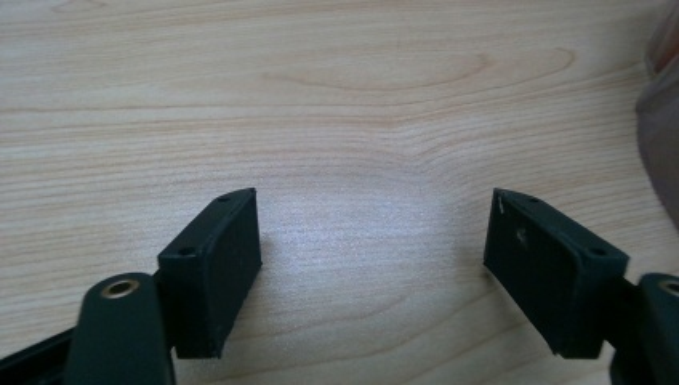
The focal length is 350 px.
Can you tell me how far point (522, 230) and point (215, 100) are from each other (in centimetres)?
11.4

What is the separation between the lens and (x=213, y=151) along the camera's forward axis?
123 mm

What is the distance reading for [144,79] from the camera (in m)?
0.136

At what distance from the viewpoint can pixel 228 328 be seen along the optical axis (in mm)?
72

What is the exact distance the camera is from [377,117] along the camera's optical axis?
0.442 ft

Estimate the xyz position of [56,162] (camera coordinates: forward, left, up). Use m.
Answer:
(0.117, 0.096, 0.010)

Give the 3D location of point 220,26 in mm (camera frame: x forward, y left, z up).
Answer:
(154, 53, 74)

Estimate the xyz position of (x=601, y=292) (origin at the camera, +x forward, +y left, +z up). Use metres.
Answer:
(0.063, -0.048, -0.018)

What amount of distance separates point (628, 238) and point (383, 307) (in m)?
0.088

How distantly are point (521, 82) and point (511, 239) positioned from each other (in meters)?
0.096

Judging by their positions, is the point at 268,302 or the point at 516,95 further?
the point at 516,95

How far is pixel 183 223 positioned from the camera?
0.359 feet

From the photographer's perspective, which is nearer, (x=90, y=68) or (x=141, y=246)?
(x=141, y=246)

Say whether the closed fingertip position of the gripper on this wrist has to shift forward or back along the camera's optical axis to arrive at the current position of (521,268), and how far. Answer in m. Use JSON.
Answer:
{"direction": "back", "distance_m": 0.034}

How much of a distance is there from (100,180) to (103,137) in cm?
1.8

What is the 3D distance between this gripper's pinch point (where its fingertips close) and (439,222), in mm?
24

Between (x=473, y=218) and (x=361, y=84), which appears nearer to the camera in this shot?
(x=473, y=218)

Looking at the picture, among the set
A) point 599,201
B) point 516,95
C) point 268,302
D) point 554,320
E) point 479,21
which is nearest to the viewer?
point 554,320

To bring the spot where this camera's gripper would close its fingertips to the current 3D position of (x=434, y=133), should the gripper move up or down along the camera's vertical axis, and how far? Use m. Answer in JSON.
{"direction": "up", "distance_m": 0.030}

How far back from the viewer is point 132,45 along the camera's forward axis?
0.475 ft

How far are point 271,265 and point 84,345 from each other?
0.058 metres

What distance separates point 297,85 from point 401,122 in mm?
44

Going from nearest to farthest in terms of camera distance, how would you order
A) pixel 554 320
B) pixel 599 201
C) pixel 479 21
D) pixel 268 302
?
pixel 554 320, pixel 268 302, pixel 599 201, pixel 479 21

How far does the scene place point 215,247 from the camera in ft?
0.215

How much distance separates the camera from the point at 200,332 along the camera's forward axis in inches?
2.57

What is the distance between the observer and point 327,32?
15.6cm

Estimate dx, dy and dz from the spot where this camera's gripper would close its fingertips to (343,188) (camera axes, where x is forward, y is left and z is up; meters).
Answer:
(0.006, 0.008, 0.009)
